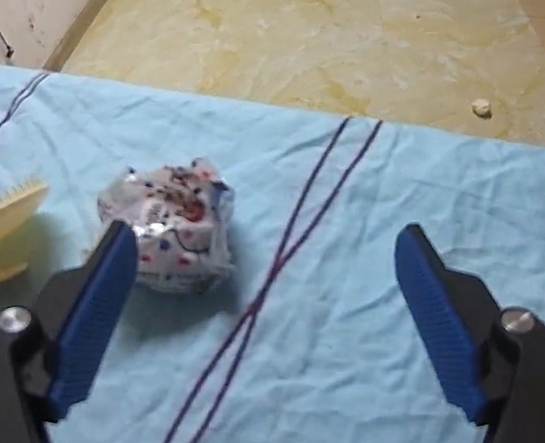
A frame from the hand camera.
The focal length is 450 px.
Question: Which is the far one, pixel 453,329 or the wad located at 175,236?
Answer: The wad located at 175,236

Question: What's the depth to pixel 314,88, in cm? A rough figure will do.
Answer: 131 cm

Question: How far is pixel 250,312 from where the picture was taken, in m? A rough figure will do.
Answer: 0.18 m

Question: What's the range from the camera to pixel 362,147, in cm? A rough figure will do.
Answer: 21 cm

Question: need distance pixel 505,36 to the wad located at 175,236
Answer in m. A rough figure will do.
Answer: 1.59 m

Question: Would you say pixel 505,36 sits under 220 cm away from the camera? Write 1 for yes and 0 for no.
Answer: 1

